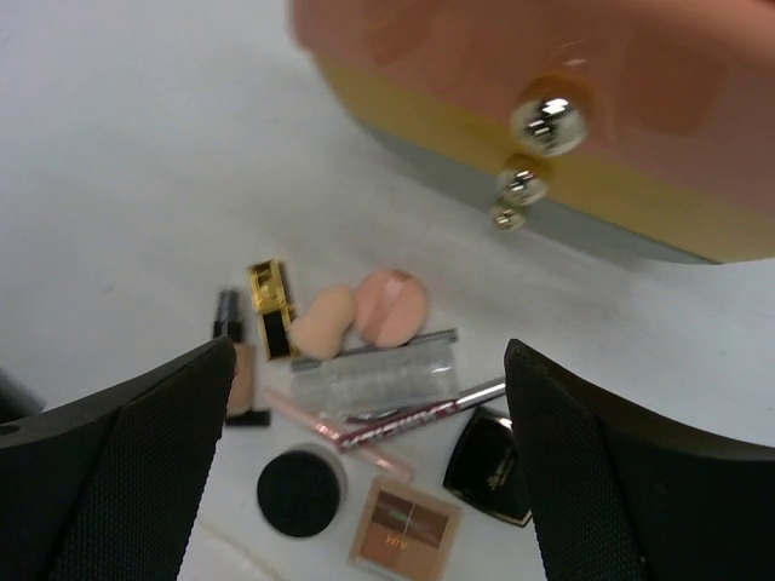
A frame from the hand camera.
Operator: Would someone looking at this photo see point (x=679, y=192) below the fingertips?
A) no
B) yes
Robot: A) no
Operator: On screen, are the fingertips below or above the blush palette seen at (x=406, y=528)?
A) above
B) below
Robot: A) above
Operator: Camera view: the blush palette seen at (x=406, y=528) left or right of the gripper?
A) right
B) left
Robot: A) right
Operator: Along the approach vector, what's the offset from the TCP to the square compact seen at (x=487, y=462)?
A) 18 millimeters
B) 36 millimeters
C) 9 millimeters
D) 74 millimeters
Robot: B) 36 millimeters
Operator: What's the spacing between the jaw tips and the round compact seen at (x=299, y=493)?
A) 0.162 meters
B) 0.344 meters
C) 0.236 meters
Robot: C) 0.236 meters
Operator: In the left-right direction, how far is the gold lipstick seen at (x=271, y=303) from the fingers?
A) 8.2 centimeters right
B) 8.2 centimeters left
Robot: B) 8.2 centimeters left
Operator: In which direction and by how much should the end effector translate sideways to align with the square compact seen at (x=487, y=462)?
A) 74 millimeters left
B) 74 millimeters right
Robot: B) 74 millimeters right
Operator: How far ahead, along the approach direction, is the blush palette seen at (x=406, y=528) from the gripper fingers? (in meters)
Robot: 0.006 meters
